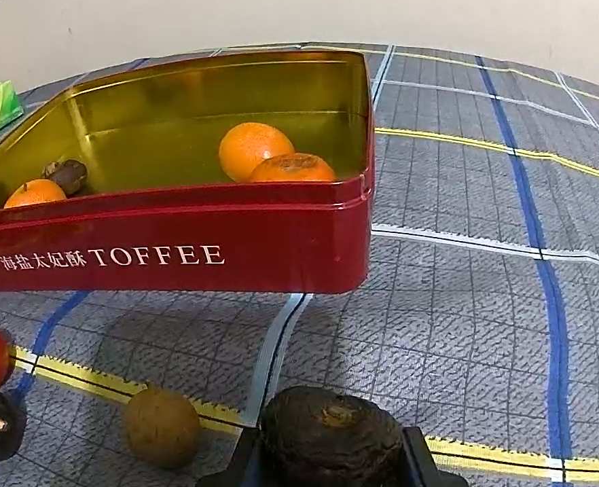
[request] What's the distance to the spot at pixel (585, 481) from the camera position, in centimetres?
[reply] about 10 centimetres
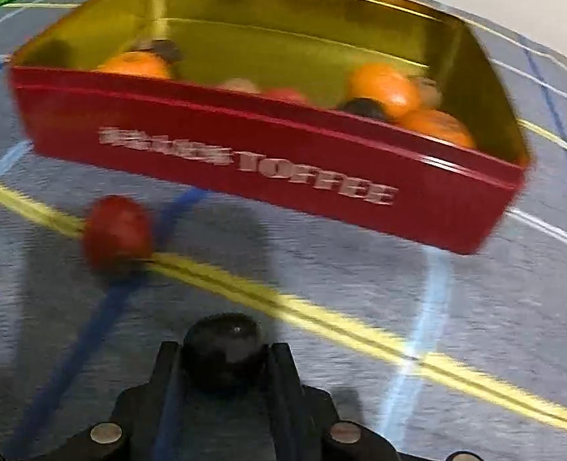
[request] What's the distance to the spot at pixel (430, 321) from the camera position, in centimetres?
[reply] about 15 centimetres
